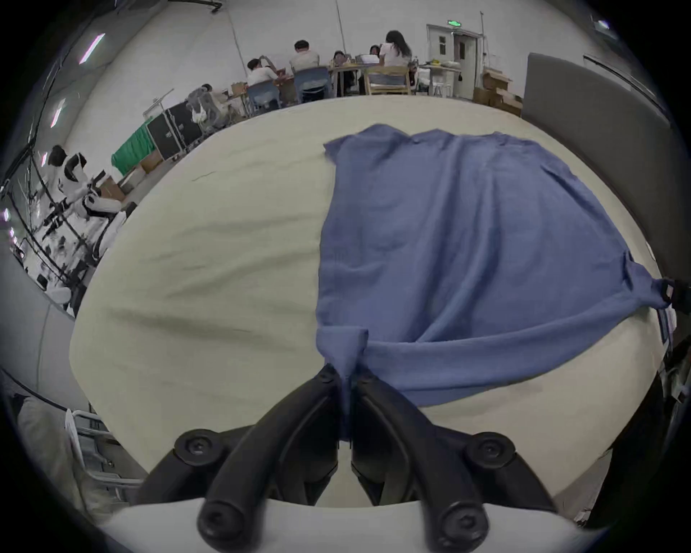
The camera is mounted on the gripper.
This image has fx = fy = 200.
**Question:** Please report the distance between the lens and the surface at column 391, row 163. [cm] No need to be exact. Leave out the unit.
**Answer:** 29

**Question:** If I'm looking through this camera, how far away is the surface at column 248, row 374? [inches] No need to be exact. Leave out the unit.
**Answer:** 6

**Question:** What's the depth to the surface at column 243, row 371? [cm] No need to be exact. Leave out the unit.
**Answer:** 15

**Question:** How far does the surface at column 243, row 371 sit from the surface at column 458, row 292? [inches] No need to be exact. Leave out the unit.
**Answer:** 8

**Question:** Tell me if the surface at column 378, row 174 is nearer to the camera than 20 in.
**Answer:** Yes.

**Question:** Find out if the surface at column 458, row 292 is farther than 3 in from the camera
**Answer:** Yes.

